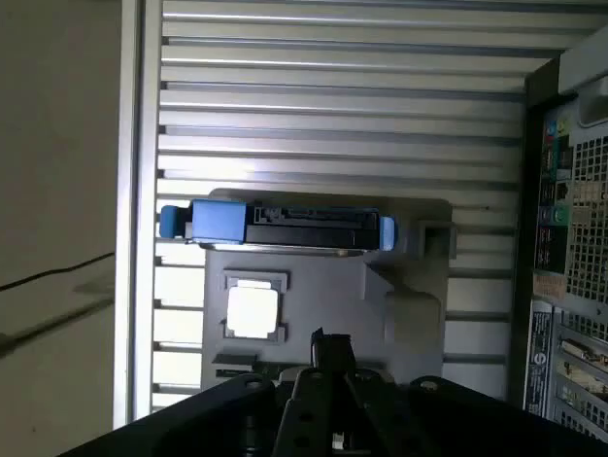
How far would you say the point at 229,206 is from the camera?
18.6 cm

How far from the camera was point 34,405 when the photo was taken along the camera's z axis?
1.17 metres

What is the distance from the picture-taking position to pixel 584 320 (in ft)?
0.90

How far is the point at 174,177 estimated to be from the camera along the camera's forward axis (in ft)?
1.14

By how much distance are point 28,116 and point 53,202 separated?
0.910 ft

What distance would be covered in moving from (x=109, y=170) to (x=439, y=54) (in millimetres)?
1081

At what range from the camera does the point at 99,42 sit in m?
1.14

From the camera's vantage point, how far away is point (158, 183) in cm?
34.6

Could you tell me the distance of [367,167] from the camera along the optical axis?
13.45 inches

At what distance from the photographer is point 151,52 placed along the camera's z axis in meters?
0.34

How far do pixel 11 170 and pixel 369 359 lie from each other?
1.30 meters

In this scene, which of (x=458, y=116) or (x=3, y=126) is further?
(x=3, y=126)

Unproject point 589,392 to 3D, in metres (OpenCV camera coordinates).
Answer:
(0.210, 0.121, 0.278)

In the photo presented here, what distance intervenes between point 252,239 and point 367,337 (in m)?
0.19

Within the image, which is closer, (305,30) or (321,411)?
(321,411)

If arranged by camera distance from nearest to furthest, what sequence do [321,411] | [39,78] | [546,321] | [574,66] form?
[321,411]
[574,66]
[546,321]
[39,78]

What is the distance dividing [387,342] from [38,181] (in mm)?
1302

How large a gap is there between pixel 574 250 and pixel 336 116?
0.21 metres

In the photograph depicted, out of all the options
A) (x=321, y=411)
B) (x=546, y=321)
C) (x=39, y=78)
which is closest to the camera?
(x=321, y=411)

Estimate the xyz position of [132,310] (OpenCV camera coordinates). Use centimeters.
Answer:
(-15.9, 7.6, 35.0)

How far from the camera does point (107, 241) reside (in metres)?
1.15

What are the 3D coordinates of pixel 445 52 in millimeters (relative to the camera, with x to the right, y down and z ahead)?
(126, -157, 338)

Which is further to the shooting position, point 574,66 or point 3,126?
point 3,126
